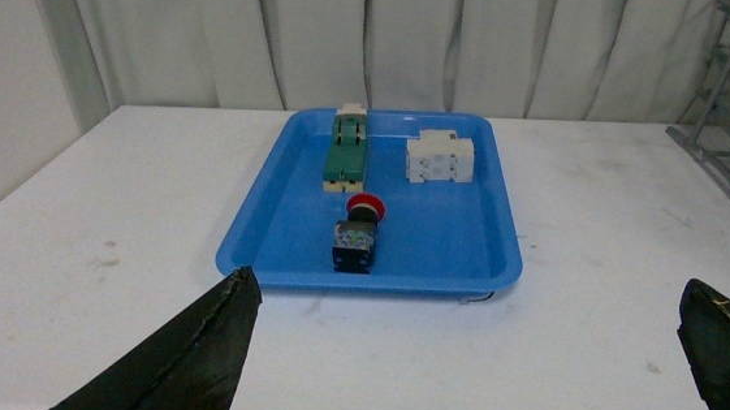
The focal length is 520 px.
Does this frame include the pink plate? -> no
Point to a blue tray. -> (499, 247)
